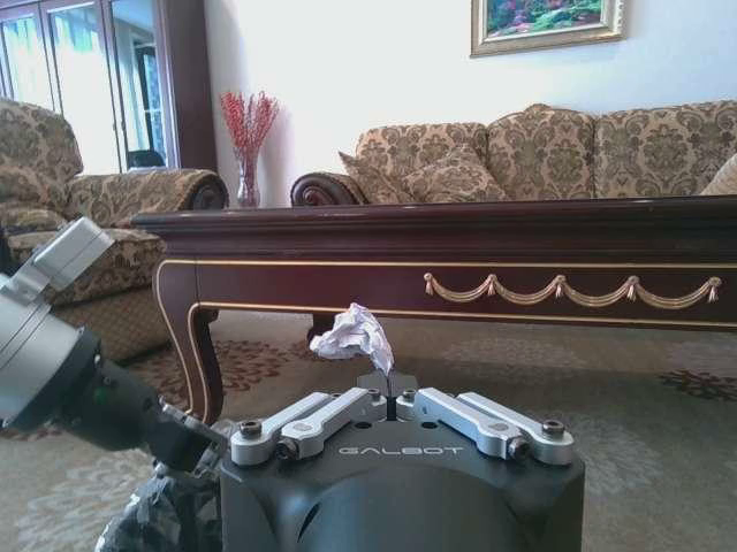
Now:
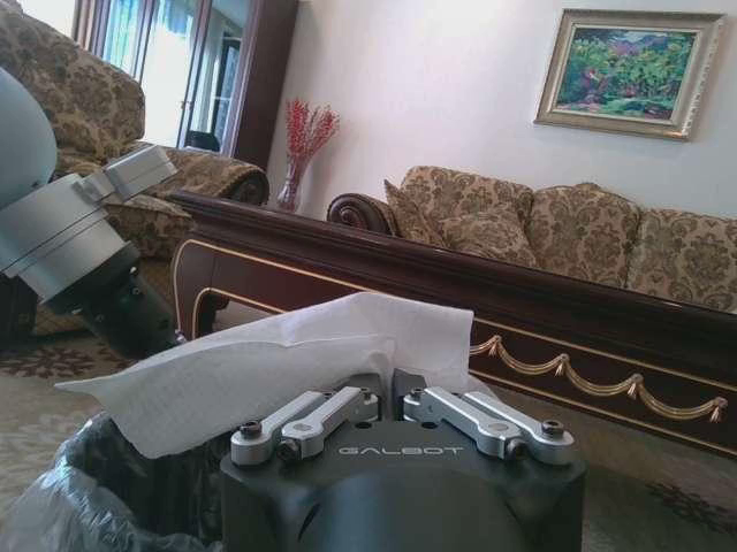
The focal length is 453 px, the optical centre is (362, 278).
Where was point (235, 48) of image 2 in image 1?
[150, 55]
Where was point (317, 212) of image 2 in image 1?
[280, 200]
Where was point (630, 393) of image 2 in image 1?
[630, 296]
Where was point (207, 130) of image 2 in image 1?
[146, 147]
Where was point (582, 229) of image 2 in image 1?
[541, 151]
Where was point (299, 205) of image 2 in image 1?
[261, 198]
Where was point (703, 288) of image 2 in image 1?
[667, 178]
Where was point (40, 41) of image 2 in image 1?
out of view
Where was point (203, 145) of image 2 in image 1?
[146, 163]
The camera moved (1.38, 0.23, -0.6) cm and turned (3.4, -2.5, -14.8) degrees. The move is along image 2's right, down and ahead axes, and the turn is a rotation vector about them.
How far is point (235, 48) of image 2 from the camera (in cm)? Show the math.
Same point in image 1: (150, 55)
Lens distortion: small
Without the rotation = (150, 55) rotated by (-3.4, 2.5, 14.8) degrees = (236, 49)
Shift in x = 236 − 235 = 1 px, too small to triangulate
Estimated depth ≈ 305.0 cm
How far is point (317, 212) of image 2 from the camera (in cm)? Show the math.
Same point in image 1: (280, 200)
Lens distortion: small
Without the rotation = (280, 200) rotated by (-3.4, 2.5, 14.8) degrees = (320, 212)
Shift in x = 320 − 317 = 3 px, too small to triangulate
Estimated depth ≈ 318.4 cm
